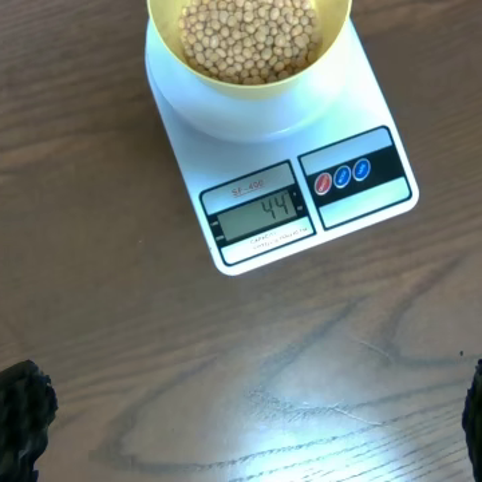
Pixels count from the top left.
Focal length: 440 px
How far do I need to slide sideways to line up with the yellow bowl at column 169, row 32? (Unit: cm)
My estimate is 5.8 cm left.
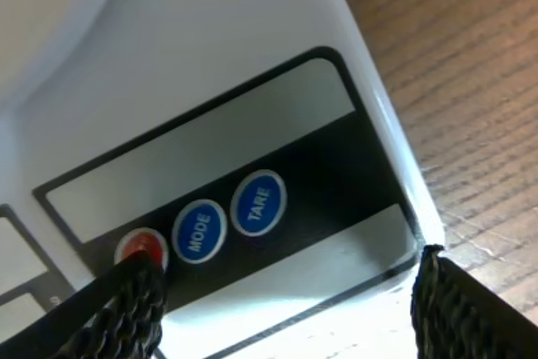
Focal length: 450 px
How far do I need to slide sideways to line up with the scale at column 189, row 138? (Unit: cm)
My estimate is 2.0 cm left.
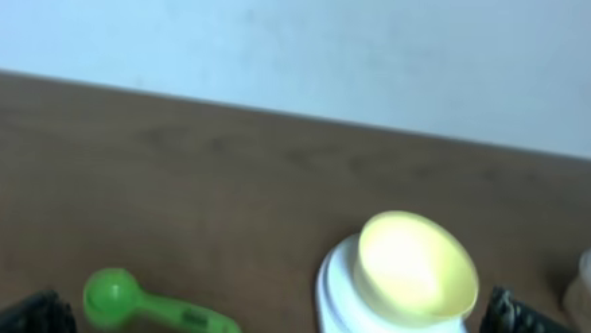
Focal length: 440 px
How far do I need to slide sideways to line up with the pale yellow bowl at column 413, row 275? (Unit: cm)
My estimate is 13.9 cm right.
